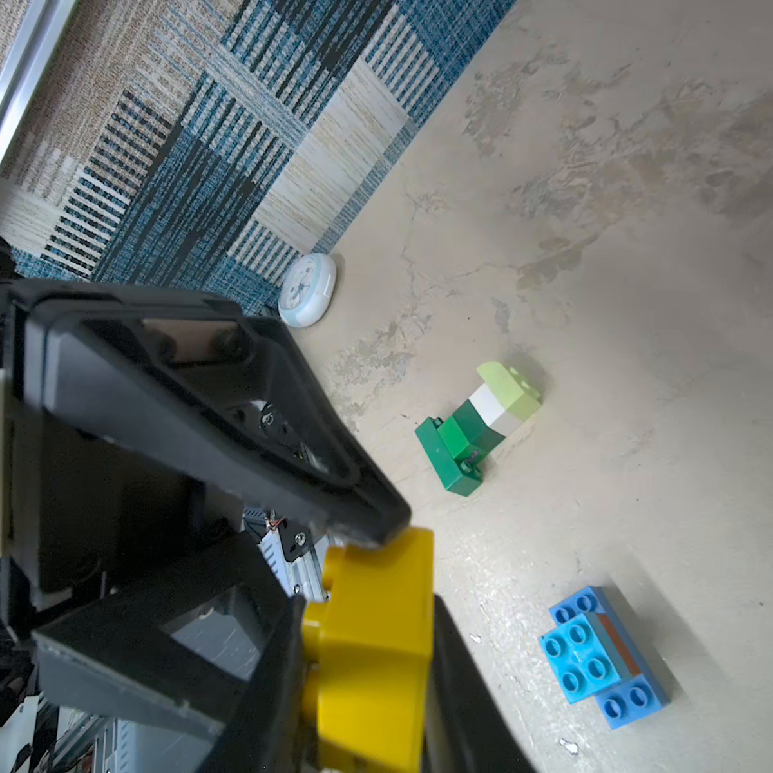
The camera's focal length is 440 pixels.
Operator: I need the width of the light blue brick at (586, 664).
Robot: 1.4 inches
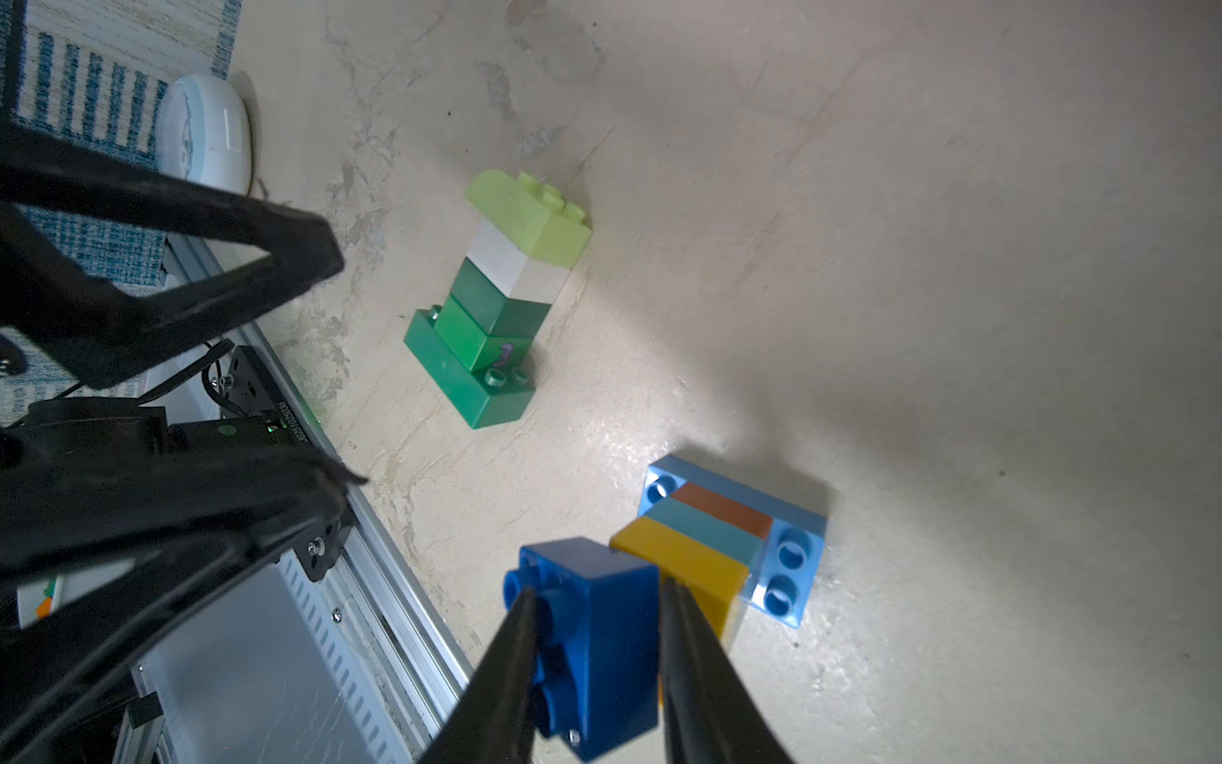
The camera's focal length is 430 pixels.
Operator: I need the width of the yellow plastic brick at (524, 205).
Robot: 1.1 inches
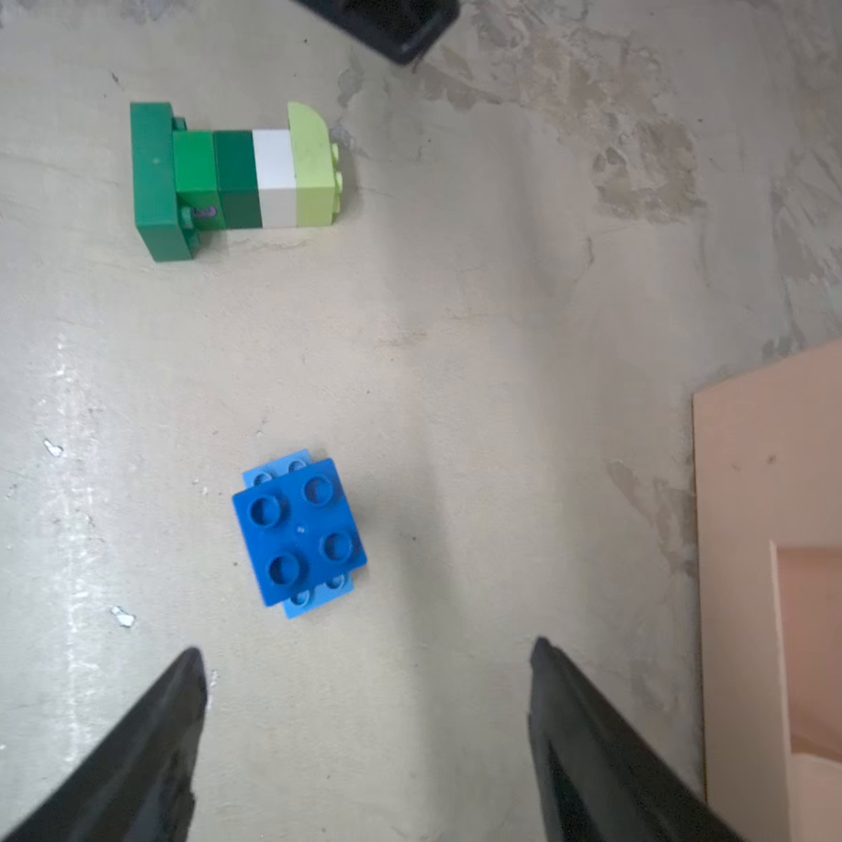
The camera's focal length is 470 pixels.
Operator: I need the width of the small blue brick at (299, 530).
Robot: 1.2 inches
